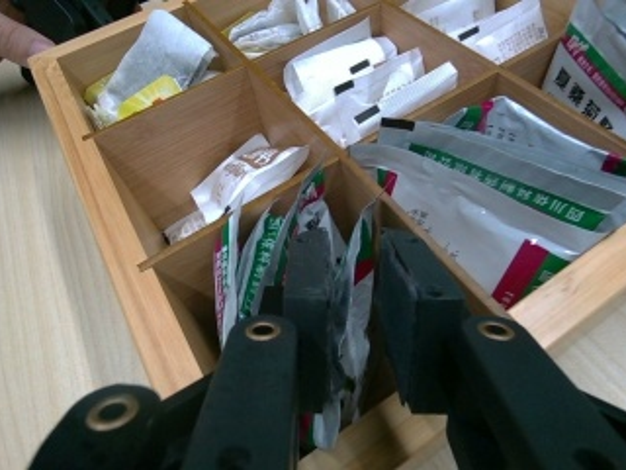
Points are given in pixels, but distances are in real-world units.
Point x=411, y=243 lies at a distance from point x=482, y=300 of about 2.7 cm.
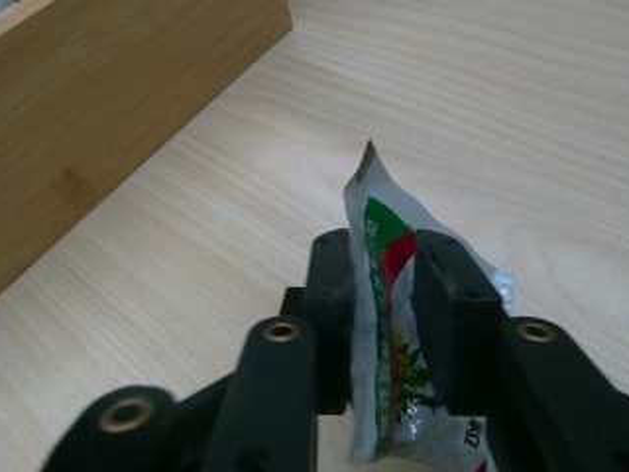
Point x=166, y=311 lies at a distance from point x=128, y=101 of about 9.3 cm.
